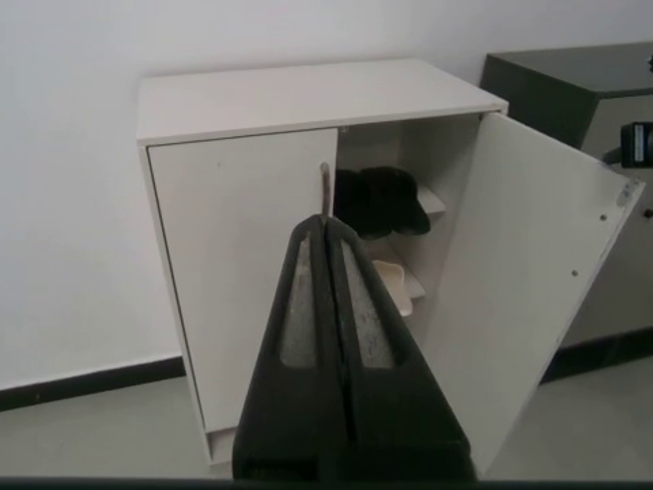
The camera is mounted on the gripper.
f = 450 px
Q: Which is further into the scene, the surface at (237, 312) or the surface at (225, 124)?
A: the surface at (237, 312)
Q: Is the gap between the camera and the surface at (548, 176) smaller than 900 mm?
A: yes
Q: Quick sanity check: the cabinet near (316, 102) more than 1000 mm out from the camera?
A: no
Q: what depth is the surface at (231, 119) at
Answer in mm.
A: 484 mm
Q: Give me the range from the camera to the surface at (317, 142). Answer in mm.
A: 507 mm
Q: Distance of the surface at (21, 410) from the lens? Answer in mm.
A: 910 mm
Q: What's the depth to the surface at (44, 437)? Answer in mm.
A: 871 mm
